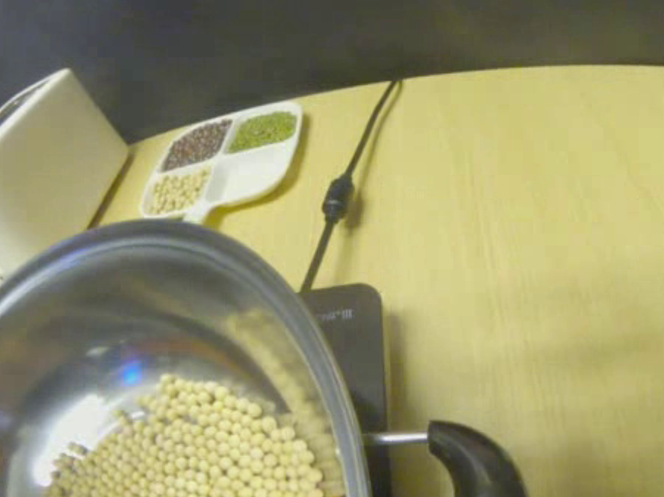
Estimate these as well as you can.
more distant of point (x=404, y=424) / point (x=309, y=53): point (x=309, y=53)
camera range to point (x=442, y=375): 10 inches
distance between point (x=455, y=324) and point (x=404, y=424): 3 inches
